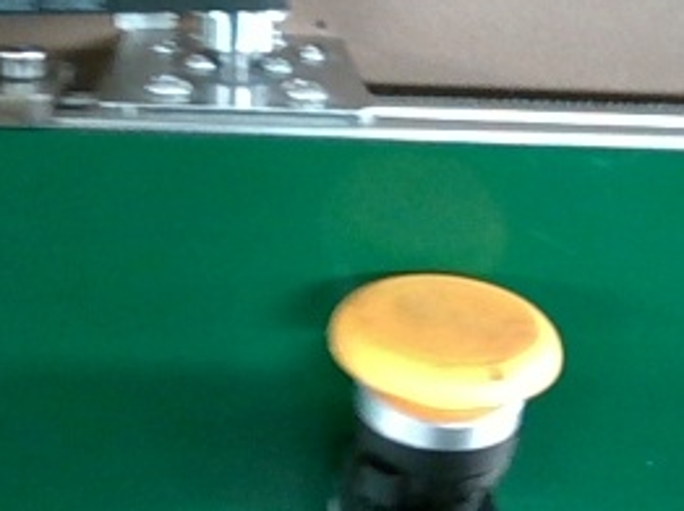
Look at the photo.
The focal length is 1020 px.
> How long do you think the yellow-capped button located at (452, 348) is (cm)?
roughly 4.2 cm
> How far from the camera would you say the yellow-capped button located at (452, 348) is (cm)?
roughly 18.0 cm
